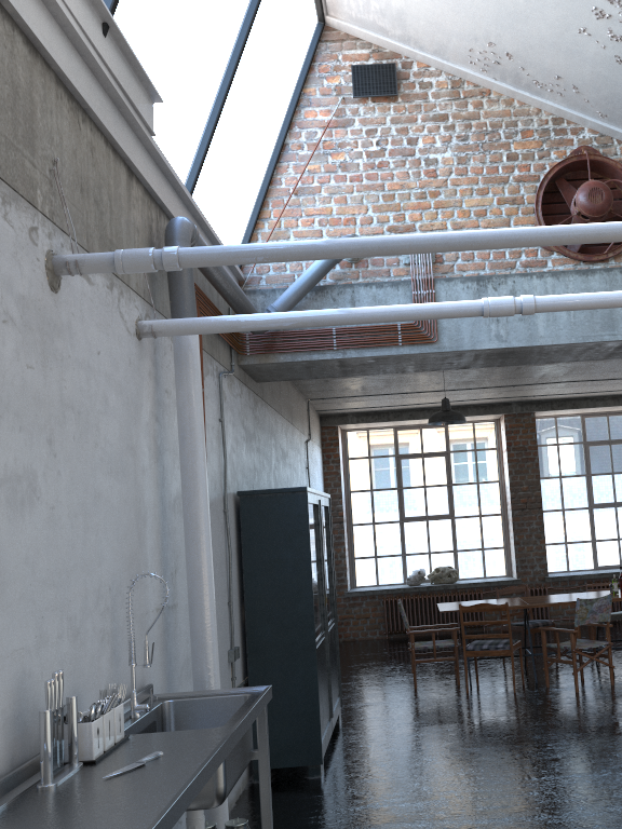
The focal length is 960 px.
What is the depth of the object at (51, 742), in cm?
334.9
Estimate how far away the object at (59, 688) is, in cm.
339.0
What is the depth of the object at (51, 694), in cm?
330.8
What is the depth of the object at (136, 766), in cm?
340.9
